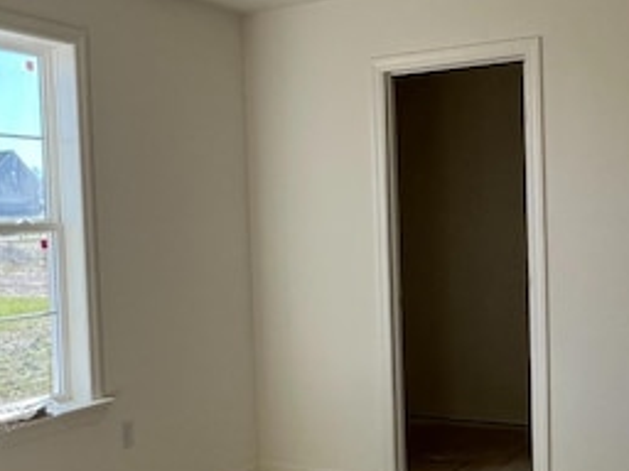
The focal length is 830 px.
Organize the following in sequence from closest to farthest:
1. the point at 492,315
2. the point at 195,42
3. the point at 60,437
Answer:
1. the point at 60,437
2. the point at 195,42
3. the point at 492,315

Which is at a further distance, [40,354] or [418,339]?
[418,339]

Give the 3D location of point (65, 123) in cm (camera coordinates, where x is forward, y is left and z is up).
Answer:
(351, 101, 45)

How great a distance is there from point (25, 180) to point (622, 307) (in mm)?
2512

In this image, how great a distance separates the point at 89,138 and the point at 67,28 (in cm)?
44

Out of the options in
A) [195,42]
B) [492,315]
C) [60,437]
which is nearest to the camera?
[60,437]

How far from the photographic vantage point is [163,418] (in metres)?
3.86

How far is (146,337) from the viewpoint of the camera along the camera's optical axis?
378cm

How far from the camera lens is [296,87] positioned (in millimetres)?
4272

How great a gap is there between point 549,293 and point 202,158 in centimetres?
179

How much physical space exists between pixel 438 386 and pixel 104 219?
2.94 metres

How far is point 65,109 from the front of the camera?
3512mm

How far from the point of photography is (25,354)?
3.39 meters

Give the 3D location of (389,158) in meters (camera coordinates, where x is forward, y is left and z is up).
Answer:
(4.02, -0.37, 0.37)

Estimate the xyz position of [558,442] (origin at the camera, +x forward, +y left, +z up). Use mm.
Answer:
(3579, -1098, -932)

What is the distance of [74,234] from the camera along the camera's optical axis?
3.50 metres

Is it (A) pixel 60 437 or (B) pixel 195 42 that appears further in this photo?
(B) pixel 195 42

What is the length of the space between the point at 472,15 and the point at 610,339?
5.16 feet

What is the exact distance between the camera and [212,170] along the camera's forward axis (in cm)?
419

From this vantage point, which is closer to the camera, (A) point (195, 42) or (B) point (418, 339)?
(A) point (195, 42)

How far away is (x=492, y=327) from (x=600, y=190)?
218 centimetres

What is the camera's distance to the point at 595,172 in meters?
3.45

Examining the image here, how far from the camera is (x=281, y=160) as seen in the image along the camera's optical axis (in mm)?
4334
